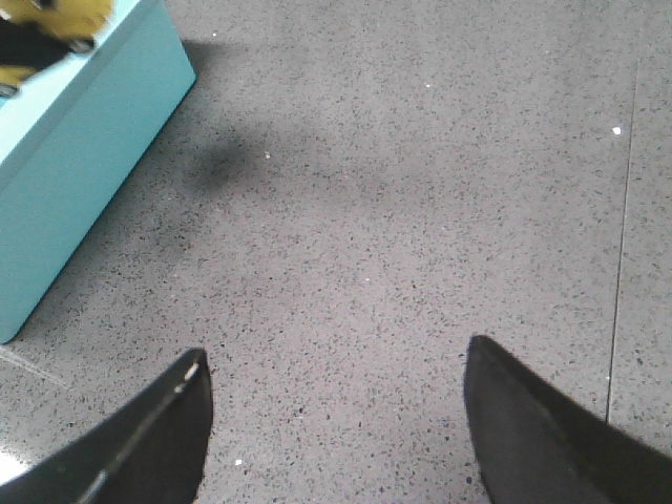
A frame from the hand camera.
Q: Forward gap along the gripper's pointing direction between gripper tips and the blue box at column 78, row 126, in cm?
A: 30.5
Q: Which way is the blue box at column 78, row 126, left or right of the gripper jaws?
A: left
